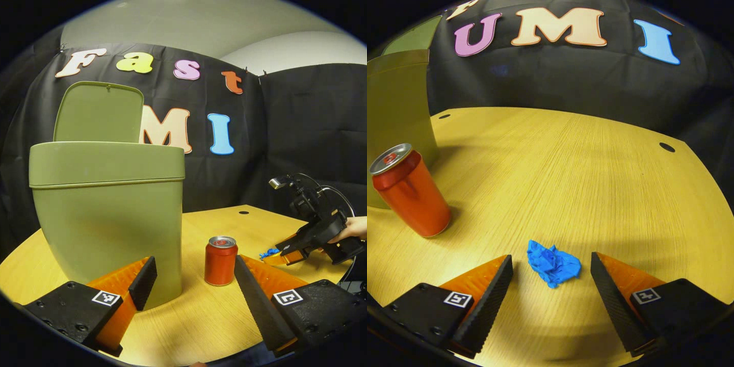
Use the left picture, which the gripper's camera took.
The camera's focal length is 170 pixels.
From where the picture was taken, point (179, 144) is about 79 cm away.
When point (303, 222) and point (95, 252) are compared by distance to the camera, the closer is point (95, 252).
The distance from the camera to the olive-green plastic desktop bin at (107, 214) is 15 cm.
By my estimate, point (155, 301) is 20 cm from the camera.
The picture puts point (141, 150) at a depth of 16 cm.
